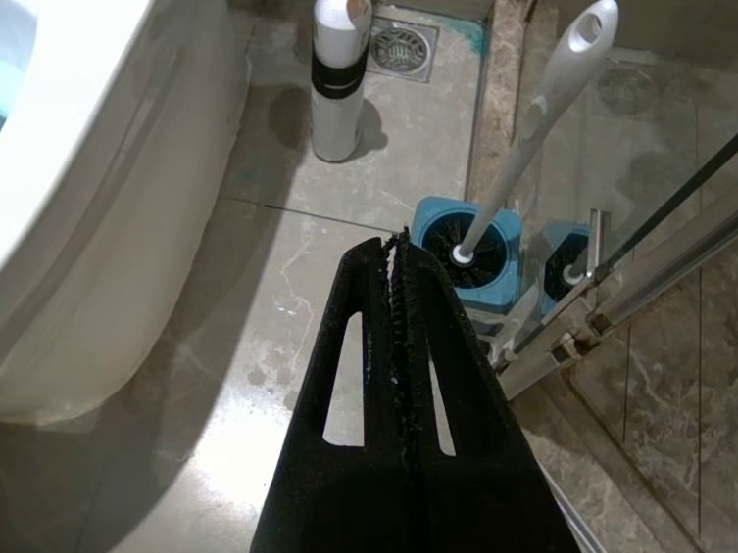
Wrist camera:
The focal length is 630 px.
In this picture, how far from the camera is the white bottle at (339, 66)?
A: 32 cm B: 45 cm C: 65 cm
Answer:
C: 65 cm
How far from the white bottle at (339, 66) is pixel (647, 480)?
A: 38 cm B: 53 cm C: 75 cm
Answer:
B: 53 cm
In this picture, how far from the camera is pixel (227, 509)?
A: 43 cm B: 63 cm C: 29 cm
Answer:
B: 63 cm
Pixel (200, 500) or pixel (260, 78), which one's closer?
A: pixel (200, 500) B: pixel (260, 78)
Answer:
A: pixel (200, 500)
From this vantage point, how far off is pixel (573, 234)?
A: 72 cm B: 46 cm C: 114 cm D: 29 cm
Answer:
B: 46 cm
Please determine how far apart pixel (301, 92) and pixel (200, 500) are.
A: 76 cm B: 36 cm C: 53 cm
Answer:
C: 53 cm
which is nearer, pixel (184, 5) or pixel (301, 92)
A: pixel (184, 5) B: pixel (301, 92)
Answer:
A: pixel (184, 5)
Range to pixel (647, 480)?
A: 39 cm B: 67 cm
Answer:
B: 67 cm
